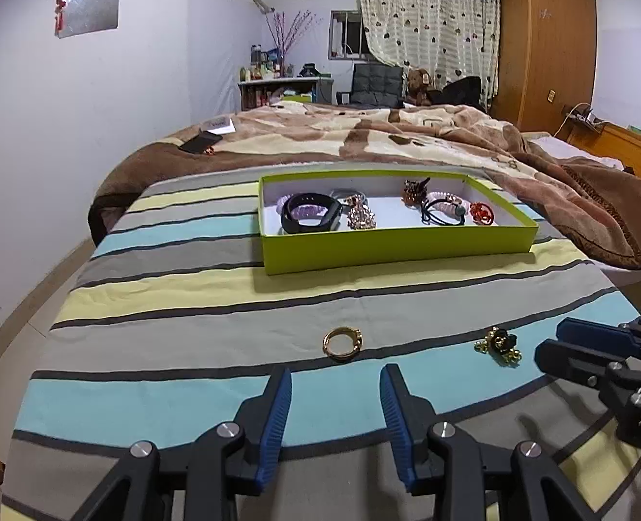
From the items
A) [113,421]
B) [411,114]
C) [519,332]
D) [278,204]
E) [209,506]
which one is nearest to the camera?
[209,506]

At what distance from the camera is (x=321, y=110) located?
1500mm

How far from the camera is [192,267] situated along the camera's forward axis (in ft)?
0.778

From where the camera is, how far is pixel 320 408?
137 millimetres

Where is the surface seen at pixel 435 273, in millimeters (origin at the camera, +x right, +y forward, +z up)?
(94, 231, -9)

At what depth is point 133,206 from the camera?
358mm

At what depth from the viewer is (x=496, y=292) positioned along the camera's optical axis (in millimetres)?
213

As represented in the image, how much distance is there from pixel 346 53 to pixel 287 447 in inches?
118.09

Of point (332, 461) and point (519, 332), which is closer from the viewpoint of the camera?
point (332, 461)

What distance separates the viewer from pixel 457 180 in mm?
372

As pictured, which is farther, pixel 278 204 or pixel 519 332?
pixel 278 204

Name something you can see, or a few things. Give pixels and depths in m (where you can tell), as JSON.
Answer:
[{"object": "striped cloth", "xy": [192, 399], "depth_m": 0.138}, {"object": "trinket", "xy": [498, 344], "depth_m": 0.160}, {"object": "green tray", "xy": [396, 249], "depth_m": 0.234}, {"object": "gold ring", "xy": [342, 344]}, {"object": "brown blanket", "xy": [387, 138], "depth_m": 0.895}, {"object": "phone", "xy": [200, 143], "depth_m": 0.817}]

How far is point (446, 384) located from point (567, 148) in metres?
1.776

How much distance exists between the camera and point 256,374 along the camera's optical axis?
154 millimetres

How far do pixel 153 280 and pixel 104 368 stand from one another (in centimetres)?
9.2

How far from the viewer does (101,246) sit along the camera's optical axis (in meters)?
0.273

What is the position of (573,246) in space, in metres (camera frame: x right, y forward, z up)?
(0.325, 0.283, 0.030)

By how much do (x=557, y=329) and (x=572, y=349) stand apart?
4.8 centimetres
